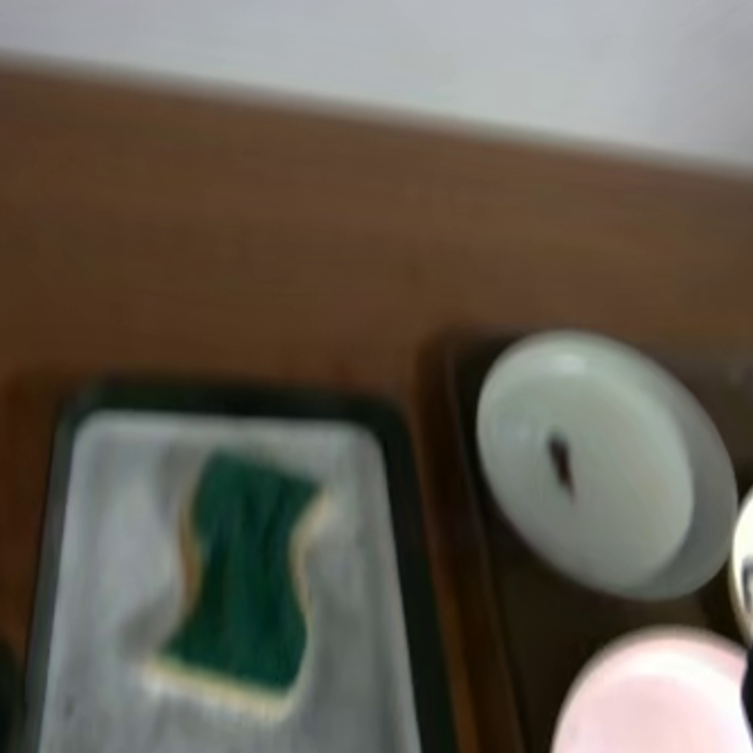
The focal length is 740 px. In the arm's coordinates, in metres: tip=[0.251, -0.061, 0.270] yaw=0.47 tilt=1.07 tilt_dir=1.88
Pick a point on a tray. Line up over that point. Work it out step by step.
Tray: pixel (127, 747)
Spot straight below the gripper: below the image
Gap right in the image ≈ -0.037 m
Gap up in the image ≈ 0.028 m
Image right, in the arm's axes = (cos(yaw), sin(yaw)) = (cos(0.47), sin(0.47)) = (0.892, 0.453)
Image up, in the arm's axes = (-sin(yaw), cos(yaw)) = (-0.453, 0.892)
Move = gap right · image right + gap up · image up = -0.037 · (0.892, 0.453) + 0.028 · (-0.453, 0.892) = (-0.046, 0.008) m
New position = tip + move = (0.251, -0.061) + (-0.046, 0.008) = (0.205, -0.053) m
Distance to move = √((-0.046)² + 0.008²) = 0.047 m
Lined up before moving (within 0.02 m)? 0.047 ≥ 0.02, so no
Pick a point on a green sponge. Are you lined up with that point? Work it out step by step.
Green sponge: pixel (234, 652)
Spot straight below the gripper: below the image
Gap right in the image ≈ 0.002 m
Gap up in the image ≈ 0.068 m
Image right, in the arm's axes = (cos(yaw), sin(yaw)) = (cos(0.47), sin(0.47)) = (0.892, 0.453)
Image up, in the arm's axes = (-sin(yaw), cos(yaw)) = (-0.453, 0.892)
Move = gap right · image right + gap up · image up = 0.002 · (0.892, 0.453) + 0.068 · (-0.453, 0.892) = (-0.029, 0.062) m
New position = tip + move = (0.251, -0.061) + (-0.029, 0.062) = (0.222, 0.001) m
Distance to move = √((-0.029)² + 0.062²) = 0.068 m
Lined up (within 0.02 m)? 0.068 ≥ 0.02, so no
